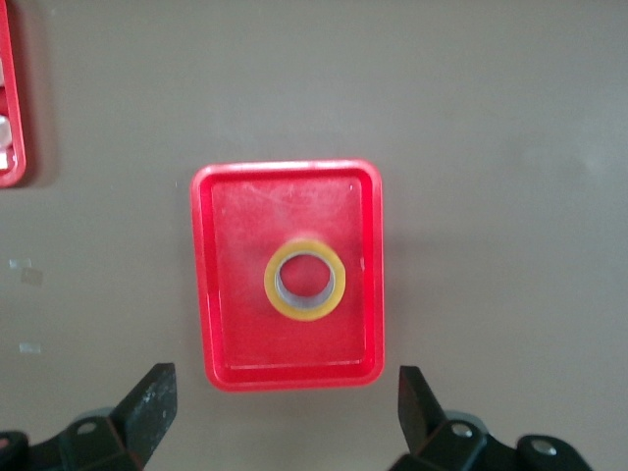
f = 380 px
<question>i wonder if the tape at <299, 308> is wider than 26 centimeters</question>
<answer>No</answer>
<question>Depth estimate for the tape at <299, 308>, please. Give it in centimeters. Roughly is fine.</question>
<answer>53 centimeters</answer>
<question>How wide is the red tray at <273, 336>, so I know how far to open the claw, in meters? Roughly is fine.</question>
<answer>0.26 meters</answer>
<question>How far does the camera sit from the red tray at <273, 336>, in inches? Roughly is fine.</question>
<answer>23 inches</answer>
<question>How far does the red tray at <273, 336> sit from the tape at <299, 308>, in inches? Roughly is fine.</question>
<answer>3 inches</answer>
